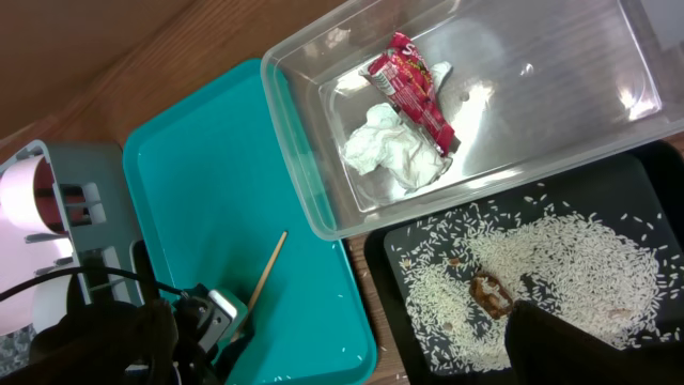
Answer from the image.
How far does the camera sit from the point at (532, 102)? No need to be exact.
Approx. 32 cm.
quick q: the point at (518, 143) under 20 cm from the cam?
Nope.
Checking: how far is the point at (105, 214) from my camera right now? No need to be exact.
Approx. 49 cm.
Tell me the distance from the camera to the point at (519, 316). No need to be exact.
Approx. 9 cm.
